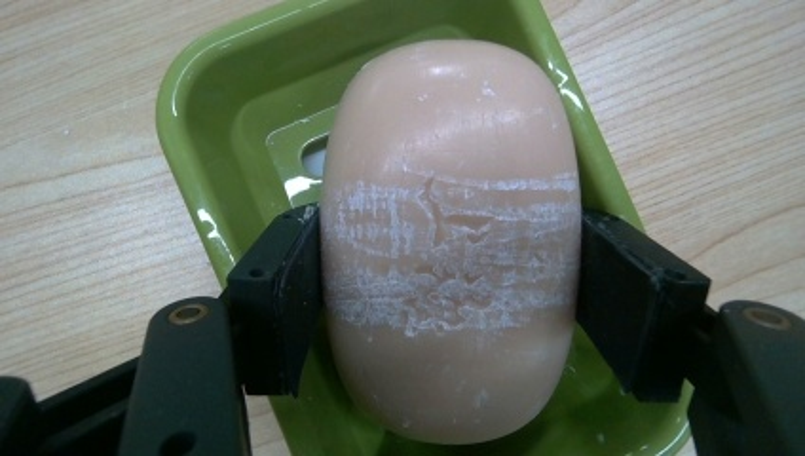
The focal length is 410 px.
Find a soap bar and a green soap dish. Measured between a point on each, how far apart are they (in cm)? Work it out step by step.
Soap bar: pixel (450, 206), depth ≈ 7.1 cm
Green soap dish: pixel (255, 80), depth ≈ 10.0 cm
Difference across the image ≈ 5.5 cm
Depth difference = 10.0 - 7.1 = 2.9 cm
Straight-line distance = sqrt(difference across the image^2 + depth difference^2) = sqrt(5.5^2 + 2.9^2) = 6.2 cm
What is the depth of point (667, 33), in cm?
13.3
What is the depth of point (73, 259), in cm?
12.0
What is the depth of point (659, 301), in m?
0.064
